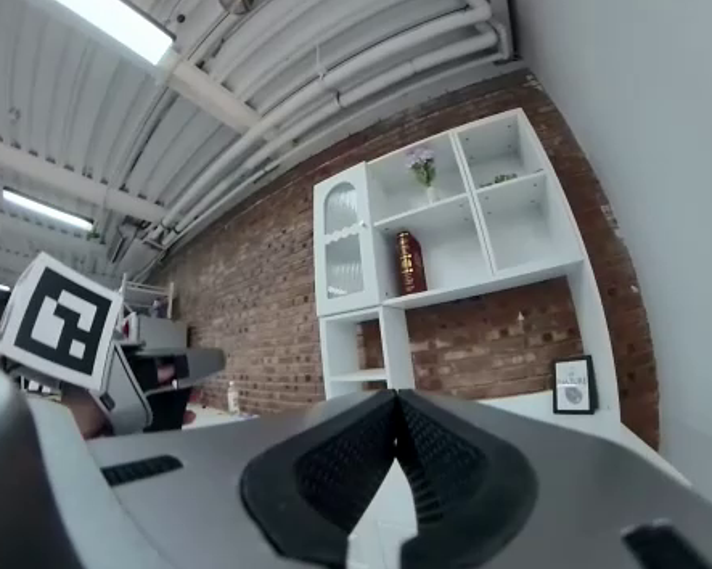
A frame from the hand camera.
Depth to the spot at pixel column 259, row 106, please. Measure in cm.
166

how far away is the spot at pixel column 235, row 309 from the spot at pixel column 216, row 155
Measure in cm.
150

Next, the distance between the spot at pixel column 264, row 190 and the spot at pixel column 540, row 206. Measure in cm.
210

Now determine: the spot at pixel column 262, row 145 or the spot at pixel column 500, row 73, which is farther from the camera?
spot at pixel column 262, row 145

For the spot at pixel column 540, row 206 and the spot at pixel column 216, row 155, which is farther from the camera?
spot at pixel column 216, row 155

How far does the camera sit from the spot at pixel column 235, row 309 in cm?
194

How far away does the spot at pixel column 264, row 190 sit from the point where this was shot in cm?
207

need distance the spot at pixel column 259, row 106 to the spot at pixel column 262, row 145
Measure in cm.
32

